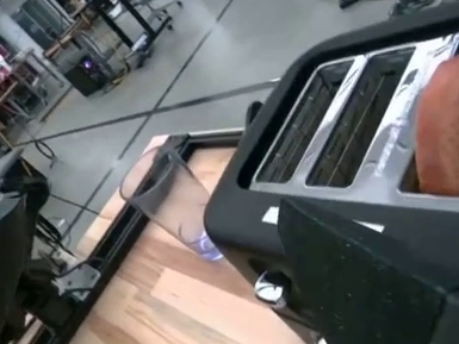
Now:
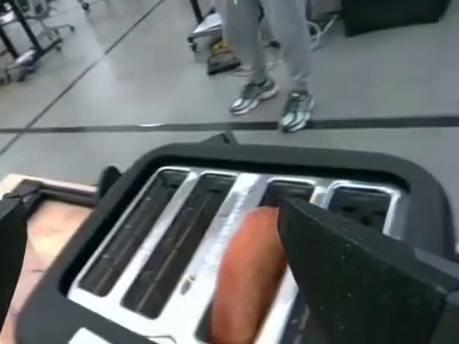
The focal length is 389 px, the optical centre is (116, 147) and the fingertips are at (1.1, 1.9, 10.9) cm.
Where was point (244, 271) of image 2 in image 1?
[447, 113]
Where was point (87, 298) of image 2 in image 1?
[270, 186]
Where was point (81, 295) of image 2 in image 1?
[263, 186]
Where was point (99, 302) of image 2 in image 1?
[284, 187]
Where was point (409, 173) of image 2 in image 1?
out of view
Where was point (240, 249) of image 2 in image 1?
[437, 94]
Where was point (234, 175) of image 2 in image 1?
[412, 46]
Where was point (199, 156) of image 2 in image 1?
[364, 40]
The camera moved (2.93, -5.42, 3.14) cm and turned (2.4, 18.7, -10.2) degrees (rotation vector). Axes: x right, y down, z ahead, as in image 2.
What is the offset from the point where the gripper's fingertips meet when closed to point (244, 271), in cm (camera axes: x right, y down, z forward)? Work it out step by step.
Match in image 1: (447, 113)
Lens distortion: small
With the camera's turn undone = (447, 113) rotated by (-2.4, -18.7, 10.2) degrees = (271, 172)
Disparity in y = 172 - 271 = -99 px
Pixels from centre = 172 - 147 = 25 px
Depth = (focal length * move down - pixels from centre * move ahead) / disparity = (389 * (-5.42) - 25 * 3.14) / (-99) = (-2108.38 - 78.5) / (-99) = -2186.88 / (-99) = 22.1 cm
Right of the camera = (x - centre x) * depth / focal length = (244 - 116) * 22.1 / 389 = 7.3 cm
Down from the camera = (y - centre y) * depth / focal length = (271 - 147) * 22.1 / 389 = 7.0 cm
Offset = (right, down, depth) - fingertips = (7.3, 7.0, 22.1) - (1.1, 1.9, 10.9) = (6.2, 5.1, 11.2) cm
Between the fingers? no
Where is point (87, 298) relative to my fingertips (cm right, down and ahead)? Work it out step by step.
Match in image 1: (270, 186)
Lens distortion: small
With the camera's turn undone = (270, 186) rotated by (-2.4, -18.7, 10.2) degrees = (127, 214)
Disparity in y = 214 - 298 = -84 px
Pixels from centre = 214 - 147 = 67 px
Depth = (focal length * move down - pixels from centre * move ahead) / disparity = (389 * (-5.42) - 67 * 3.14) / (-84) = (-2108.38 - 210.38) / (-84) = -2318.76 / (-84) = 27.6 cm
Right of the camera = (x - centre x) * depth / focal length = (87 - 116) * 27.6 / 389 = -2.1 cm
Down from the camera = (y - centre y) * depth / focal length = (298 - 147) * 27.6 / 389 = 10.7 cm
Offset = (right, down, depth) - fingertips = (-2.1, 10.7, 27.6) - (1.1, 1.9, 10.9) = (-3.2, 8.8, 16.7) cm
Between the fingers? no
